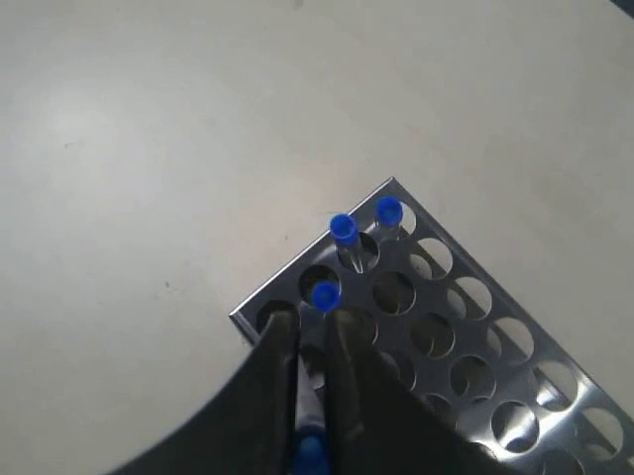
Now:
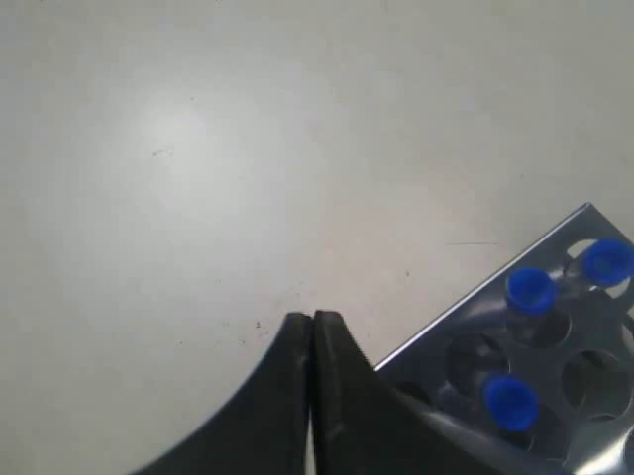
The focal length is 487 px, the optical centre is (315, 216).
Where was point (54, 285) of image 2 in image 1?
out of view
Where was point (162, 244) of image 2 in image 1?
[78, 223]
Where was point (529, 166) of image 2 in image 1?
[374, 153]
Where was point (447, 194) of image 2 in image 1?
[314, 175]
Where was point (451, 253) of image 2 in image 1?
[318, 220]
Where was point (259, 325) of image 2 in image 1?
[167, 284]
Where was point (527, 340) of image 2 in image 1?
[352, 267]
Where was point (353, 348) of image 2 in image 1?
on the gripper
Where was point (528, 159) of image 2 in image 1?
[373, 148]
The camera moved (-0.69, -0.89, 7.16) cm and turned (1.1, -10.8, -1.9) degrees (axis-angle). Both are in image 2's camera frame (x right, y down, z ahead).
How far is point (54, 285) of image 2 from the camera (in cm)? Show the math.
In image 1: out of view, so can't triangulate
Depth ≈ 28.2 cm
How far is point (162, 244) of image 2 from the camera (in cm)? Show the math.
In image 1: (78, 223)
Lens distortion: small
Without the rotation = (78, 223) rotated by (-1.1, 10.8, 1.9) degrees = (183, 226)
Shift in x = 183 - 162 = 21 px
Pixels from centre = 183 - 315 = -132 px
Depth = (focal length * move right - pixels from centre * move ahead) / shift = (487 * (-0.69) - (-132) * 7.16) / 21 = (-336.03 - (-945.12)) / 21 = 609.09 / 21 = 29.0 cm
